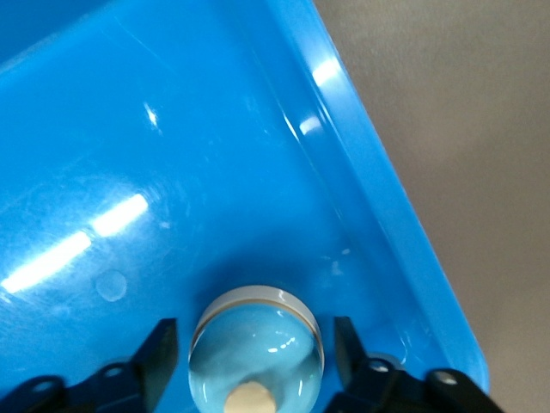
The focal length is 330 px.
measured depth of the spot at pixel (369, 325) (cm): 15.8
camera-to-spot at pixel (485, 244) distance (cm): 16.0
the spot at pixel (286, 157) distance from lens (cm): 14.8
the spot at pixel (432, 121) depth from viewpoint (cm): 15.2
the spot at pixel (517, 234) range from camera (cm): 15.9
the spot at pixel (436, 54) distance from lens (cm): 14.8
depth to the spot at pixel (247, 198) (cm): 15.1
